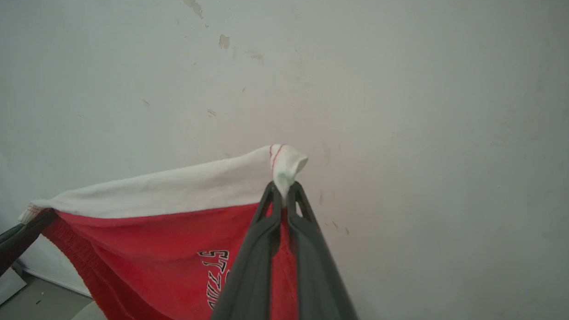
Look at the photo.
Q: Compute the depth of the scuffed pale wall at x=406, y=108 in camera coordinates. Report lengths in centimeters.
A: 26.0cm.
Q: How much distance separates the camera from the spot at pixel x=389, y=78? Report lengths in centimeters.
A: 25.4cm.
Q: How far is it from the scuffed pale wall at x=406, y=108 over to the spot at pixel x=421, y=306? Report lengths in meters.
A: 0.346m.
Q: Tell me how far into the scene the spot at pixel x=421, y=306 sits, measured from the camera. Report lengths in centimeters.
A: 36.6cm.
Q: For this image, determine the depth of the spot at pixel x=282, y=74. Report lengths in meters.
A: 0.299m.
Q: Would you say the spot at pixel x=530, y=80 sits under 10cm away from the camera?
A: No.
